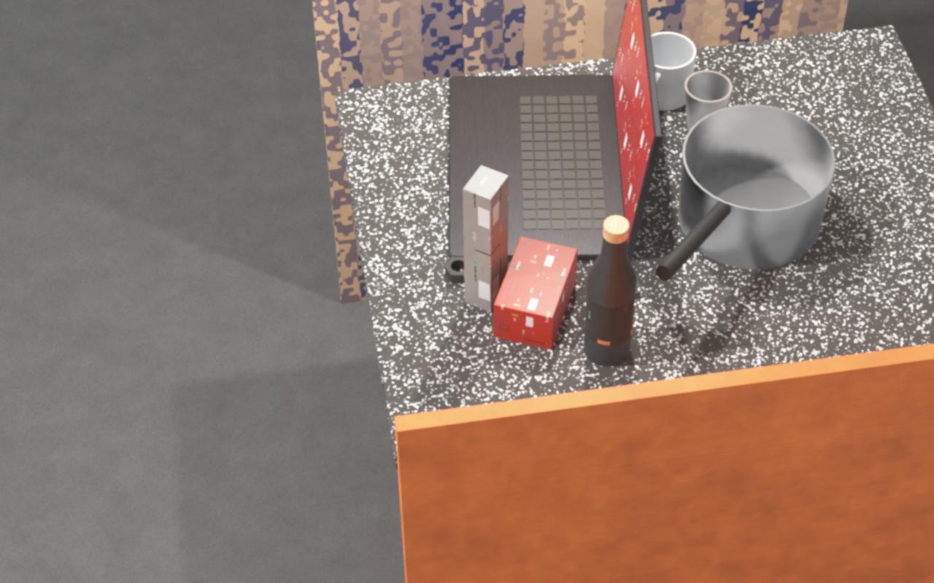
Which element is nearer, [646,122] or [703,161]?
[646,122]

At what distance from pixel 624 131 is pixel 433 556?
0.714 metres

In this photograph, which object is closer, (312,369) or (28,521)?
(28,521)

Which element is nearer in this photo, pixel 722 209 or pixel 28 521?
pixel 722 209

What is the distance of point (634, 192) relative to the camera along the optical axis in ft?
7.698

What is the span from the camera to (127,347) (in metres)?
3.216

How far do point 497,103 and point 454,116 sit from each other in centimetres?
6.7

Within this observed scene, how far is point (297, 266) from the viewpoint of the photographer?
3341 mm

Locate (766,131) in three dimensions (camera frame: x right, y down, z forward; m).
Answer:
(0.410, -0.219, 2.446)

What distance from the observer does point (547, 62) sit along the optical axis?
114.79 inches

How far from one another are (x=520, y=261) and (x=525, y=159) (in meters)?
0.245

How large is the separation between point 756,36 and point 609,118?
51.0 cm

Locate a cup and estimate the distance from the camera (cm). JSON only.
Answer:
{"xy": [705, 95], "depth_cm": 254.3}

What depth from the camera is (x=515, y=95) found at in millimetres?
2586

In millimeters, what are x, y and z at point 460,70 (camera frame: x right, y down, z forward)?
(-10, -359, 2898)

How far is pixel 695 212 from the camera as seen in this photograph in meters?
2.357

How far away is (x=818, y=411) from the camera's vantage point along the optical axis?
1957 millimetres

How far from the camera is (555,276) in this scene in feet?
7.498
